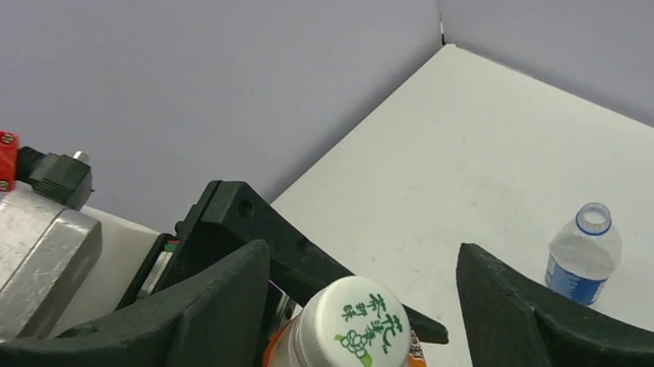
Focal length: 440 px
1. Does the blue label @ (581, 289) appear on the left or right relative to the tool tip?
right
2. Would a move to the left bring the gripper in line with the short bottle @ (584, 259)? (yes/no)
no
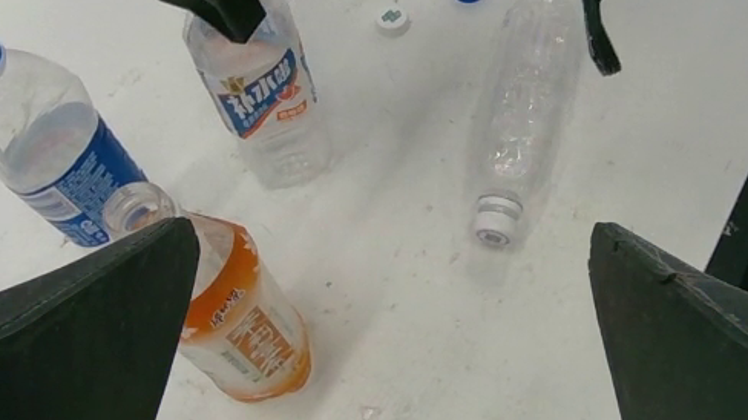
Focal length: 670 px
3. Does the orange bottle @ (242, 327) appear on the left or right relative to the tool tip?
left
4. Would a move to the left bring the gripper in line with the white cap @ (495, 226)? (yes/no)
no
